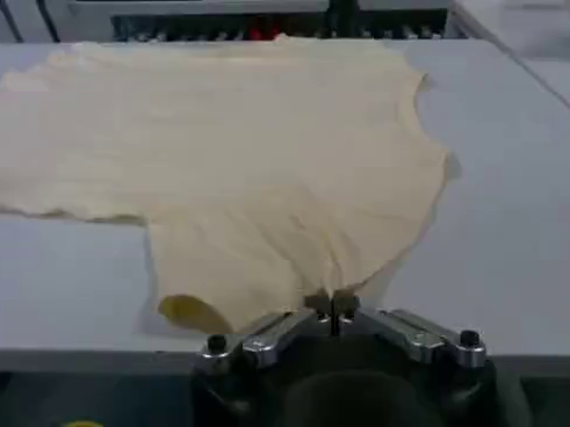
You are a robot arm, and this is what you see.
Say how far the spot at (117,245) is from the spot at (463,233).
A: 36.1 cm B: 25.0 cm
-> B
Say how far the spot at (124,356) is from the spot at (455,257).
A: 21.2 cm B: 12.3 cm
-> A
Say how far the spot at (17,259) is from the spot at (272,204).
A: 28.4 cm B: 11.6 cm C: 18.1 cm
-> C
So which is further, the spot at (17,259) or the spot at (181,282)?
A: the spot at (181,282) B: the spot at (17,259)
-> B
